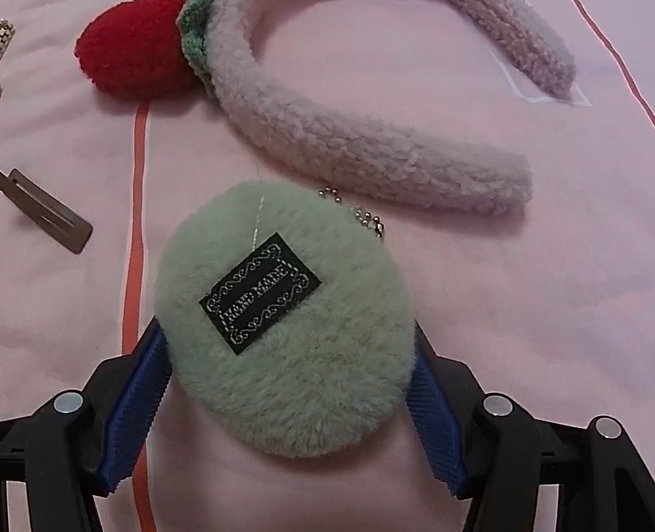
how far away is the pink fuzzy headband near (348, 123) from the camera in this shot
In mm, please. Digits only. 117
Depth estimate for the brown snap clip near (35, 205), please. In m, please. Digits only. 0.143
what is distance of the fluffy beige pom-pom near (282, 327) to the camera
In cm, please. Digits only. 9.3
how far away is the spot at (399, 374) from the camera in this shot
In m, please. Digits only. 0.094
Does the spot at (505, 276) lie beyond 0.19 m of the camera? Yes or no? No.
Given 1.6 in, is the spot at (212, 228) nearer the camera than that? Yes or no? No.
